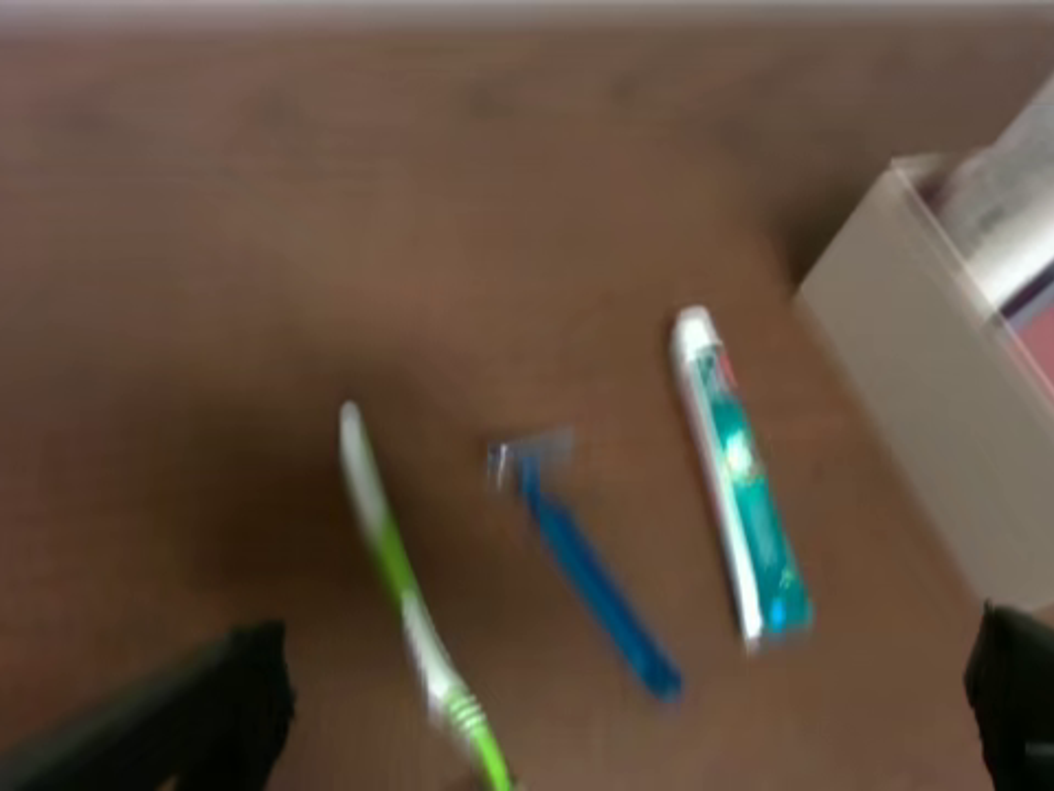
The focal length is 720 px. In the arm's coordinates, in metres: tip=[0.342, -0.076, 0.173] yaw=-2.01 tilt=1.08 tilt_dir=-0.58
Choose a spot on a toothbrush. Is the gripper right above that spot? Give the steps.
Toothbrush: pixel (451, 702)
Spot straight below the gripper: (479, 789)
Offset right in the image ≈ -0.014 m
Offset up in the image ≈ 0.024 m
Image right, in the arm's axes = (cos(yaw), sin(yaw)) = (cos(-2.01), sin(-2.01)) = (-0.425, -0.905)
Image up, in the arm's axes = (-sin(yaw), cos(yaw)) = (0.905, -0.425)
Move = offset right × image right + offset up × image up = -0.014 × (-0.425, -0.905) + 0.024 × (0.905, -0.425) = (0.028, 0.002) m
Goal = tip + move = (0.342, -0.076) + (0.028, 0.002) = (0.370, -0.074) m
Length of the move = √(0.028² + 0.002²) = 0.028 m
Lined up (within 0.02 m)? 0.028 ≥ 0.02, so no
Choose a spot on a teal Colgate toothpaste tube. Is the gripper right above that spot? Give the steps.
Teal Colgate toothpaste tube: pixel (769, 585)
Spot straight below the gripper: (479, 789)
Offset right in the image ≈ 0.107 m
Offset up in the image ≈ 0.075 m
Image right, in the arm's axes = (cos(yaw), sin(yaw)) = (cos(-2.01), sin(-2.01)) = (-0.425, -0.905)
Image up, in the arm's axes = (-sin(yaw), cos(yaw)) = (0.905, -0.425)
Move = offset right × image right + offset up × image up = 0.107 × (-0.425, -0.905) + 0.075 × (0.905, -0.425) = (0.022, -0.129) m
Goal = tip + move = (0.342, -0.076) + (0.022, -0.129) = (0.364, -0.205) m
Length of the move = √(0.022² + (-0.129)²) = 0.131 m
Lined up (within 0.02 m)? 0.131 ≥ 0.02, so no
